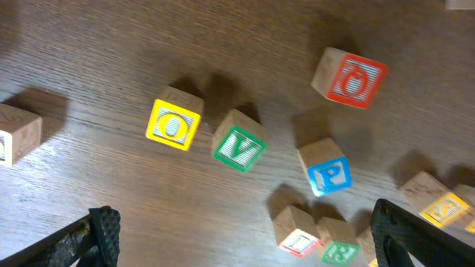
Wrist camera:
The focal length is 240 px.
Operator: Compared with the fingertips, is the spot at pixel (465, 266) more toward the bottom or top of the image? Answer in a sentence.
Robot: The spot at pixel (465, 266) is nearer the bottom of the image than the fingertips.
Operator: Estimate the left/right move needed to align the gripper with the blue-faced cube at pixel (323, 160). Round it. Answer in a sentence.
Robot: In the left-right direction, the blue-faced cube at pixel (323, 160) is displaced from the claw by 7 cm right.
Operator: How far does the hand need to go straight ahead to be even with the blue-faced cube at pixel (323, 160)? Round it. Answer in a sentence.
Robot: Only counting the approach direction, the blue-faced cube at pixel (323, 160) is forward of the fingertip plane by 8 cm.
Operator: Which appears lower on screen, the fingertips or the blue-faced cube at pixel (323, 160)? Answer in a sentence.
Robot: The fingertips are lower in the picture.
